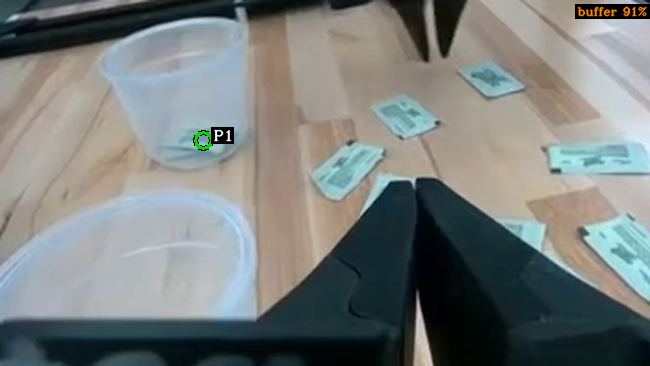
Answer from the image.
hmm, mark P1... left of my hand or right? left
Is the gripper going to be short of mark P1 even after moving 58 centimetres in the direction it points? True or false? false
